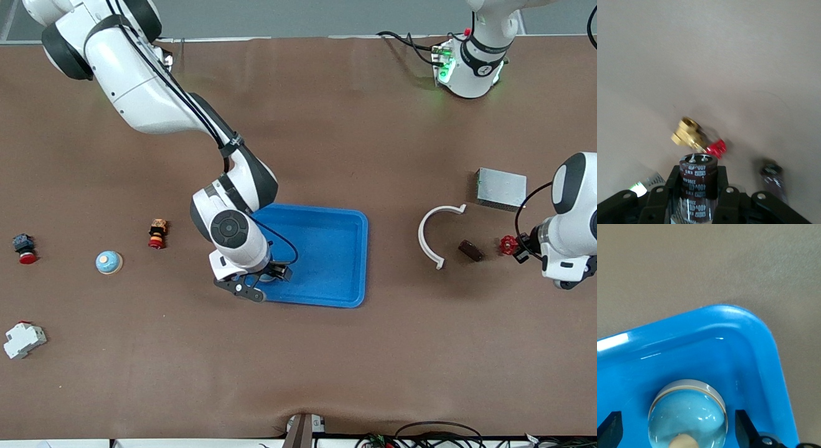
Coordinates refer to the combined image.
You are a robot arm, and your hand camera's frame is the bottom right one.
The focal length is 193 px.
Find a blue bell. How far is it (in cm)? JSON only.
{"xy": [687, 422], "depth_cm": 12.7}
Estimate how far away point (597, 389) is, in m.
0.165
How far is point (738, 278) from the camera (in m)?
0.145
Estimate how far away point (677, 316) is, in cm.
12.1
